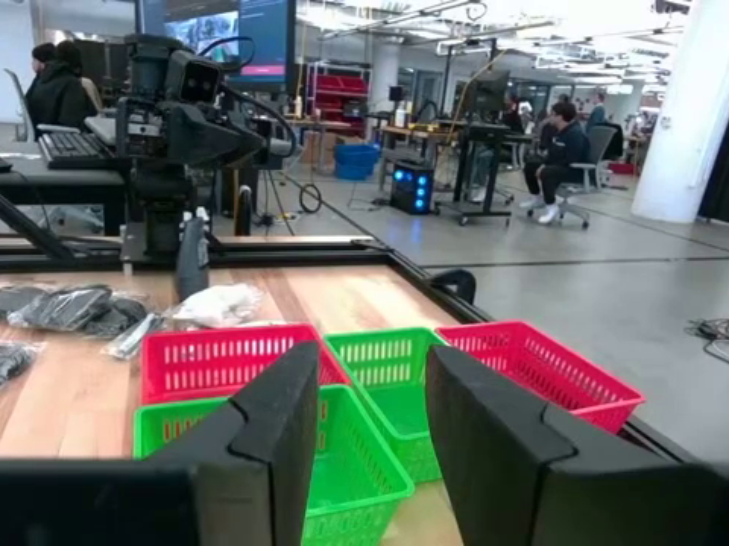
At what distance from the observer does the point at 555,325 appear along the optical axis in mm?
2921

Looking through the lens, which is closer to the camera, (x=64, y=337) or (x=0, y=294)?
(x=64, y=337)

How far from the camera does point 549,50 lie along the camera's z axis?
5208mm

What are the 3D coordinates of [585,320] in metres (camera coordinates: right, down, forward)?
(1.311, 0.286, 3.030)

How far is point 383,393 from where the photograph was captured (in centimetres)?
47.1

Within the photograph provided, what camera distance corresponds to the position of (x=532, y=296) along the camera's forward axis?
3306 millimetres

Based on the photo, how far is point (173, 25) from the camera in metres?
1.11

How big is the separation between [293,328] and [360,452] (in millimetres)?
153

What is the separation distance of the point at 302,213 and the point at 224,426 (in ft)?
13.78

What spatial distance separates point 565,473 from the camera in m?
0.06

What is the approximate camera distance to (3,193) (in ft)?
2.96

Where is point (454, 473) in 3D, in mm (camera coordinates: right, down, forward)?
(16, 36, 88)

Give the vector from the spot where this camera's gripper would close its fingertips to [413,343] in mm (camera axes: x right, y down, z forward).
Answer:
(45, 50, 376)

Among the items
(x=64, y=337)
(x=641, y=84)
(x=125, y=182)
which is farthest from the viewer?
(x=641, y=84)

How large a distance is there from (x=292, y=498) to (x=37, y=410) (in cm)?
41.1

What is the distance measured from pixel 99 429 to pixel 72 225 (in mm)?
766

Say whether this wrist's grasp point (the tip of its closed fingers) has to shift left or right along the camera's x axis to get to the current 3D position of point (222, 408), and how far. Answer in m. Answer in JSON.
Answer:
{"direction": "left", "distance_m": 0.023}

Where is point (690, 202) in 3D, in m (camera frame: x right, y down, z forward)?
(3.073, -0.670, 4.873)

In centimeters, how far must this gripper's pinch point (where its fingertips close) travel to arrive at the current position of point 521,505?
4.9

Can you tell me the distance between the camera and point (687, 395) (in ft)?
7.72

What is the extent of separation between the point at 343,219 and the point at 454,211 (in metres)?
1.38

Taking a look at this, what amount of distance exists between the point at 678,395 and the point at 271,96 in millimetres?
2291

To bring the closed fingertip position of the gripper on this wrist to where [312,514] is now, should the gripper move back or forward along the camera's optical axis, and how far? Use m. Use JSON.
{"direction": "forward", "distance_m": 0.148}

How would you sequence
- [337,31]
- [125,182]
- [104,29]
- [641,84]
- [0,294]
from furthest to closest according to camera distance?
[641,84], [337,31], [104,29], [125,182], [0,294]

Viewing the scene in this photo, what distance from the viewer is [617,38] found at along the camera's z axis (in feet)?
17.08

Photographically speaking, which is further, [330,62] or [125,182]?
[330,62]

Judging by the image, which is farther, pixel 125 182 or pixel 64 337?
pixel 125 182
